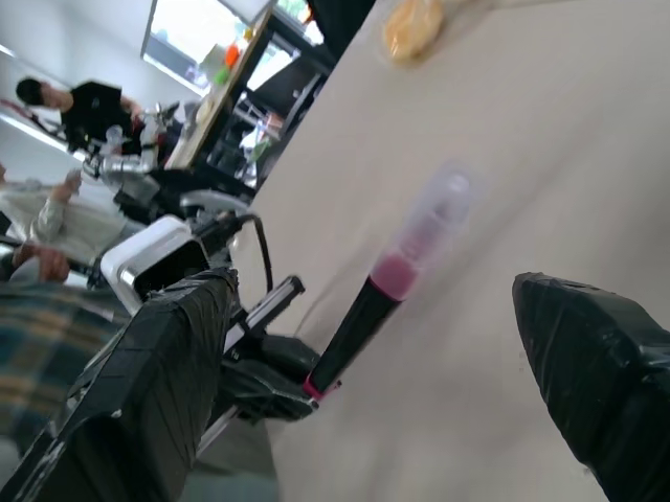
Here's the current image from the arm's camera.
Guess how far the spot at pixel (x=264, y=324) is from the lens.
0.227 m, roughly.
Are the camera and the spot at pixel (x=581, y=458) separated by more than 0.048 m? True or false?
true
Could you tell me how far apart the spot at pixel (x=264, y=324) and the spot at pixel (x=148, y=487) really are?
Roughly 0.166 m in a straight line.
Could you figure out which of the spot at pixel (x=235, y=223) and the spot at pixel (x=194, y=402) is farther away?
The farther one is the spot at pixel (x=235, y=223).
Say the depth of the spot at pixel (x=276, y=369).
About 0.213 m from the camera.
